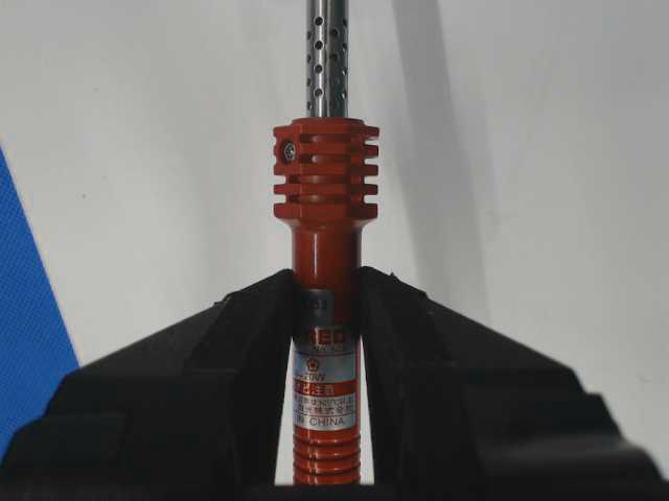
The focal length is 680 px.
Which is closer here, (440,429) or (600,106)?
(440,429)

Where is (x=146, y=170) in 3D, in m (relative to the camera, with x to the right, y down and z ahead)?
(-0.056, -0.027, 0.208)

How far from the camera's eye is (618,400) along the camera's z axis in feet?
0.79

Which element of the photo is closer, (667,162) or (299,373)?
(299,373)

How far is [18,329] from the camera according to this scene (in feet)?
0.75

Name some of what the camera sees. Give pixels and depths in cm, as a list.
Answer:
- iron (326,177): 15.1 cm

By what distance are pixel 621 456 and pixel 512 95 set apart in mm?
153

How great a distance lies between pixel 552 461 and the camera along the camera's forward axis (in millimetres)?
71

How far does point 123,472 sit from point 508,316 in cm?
17.8

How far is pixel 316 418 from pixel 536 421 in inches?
3.29

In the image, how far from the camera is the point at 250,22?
195 millimetres

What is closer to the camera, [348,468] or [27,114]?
[348,468]

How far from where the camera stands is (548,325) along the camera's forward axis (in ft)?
0.76

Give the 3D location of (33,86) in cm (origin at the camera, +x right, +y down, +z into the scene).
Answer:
(-8.7, -5.1, 19.9)

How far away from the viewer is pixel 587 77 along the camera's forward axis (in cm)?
20.4

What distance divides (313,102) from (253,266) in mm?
77

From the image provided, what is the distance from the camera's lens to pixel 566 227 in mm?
219

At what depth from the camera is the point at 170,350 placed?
0.10m
